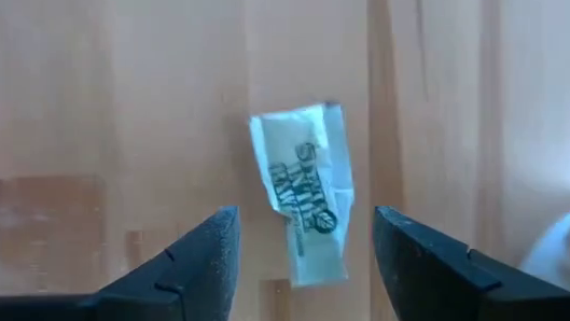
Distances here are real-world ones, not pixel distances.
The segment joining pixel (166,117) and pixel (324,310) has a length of 9.8 centimetres.
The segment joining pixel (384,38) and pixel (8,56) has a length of 13.6 centimetres.
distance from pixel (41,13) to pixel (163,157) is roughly 6.5 centimetres
